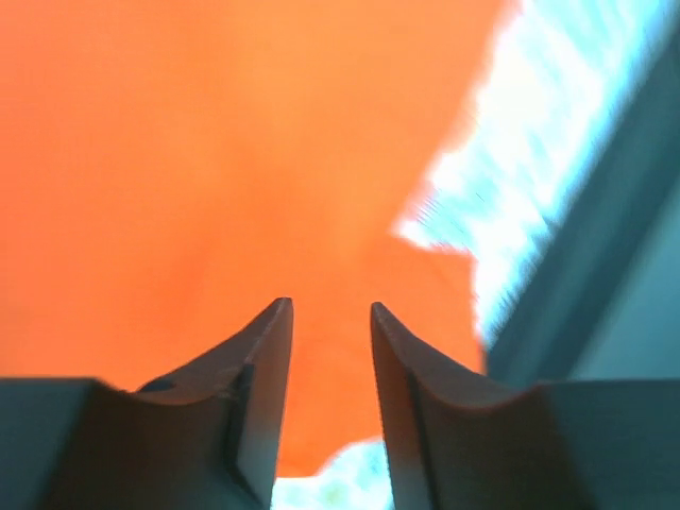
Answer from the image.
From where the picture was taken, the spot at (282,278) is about 29.3 centimetres away.
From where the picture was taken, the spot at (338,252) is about 29.9 centimetres away.
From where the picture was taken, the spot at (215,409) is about 6.0 centimetres away.
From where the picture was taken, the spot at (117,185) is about 24.9 centimetres away.
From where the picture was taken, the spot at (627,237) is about 37.8 centimetres away.
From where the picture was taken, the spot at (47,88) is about 22.7 centimetres away.
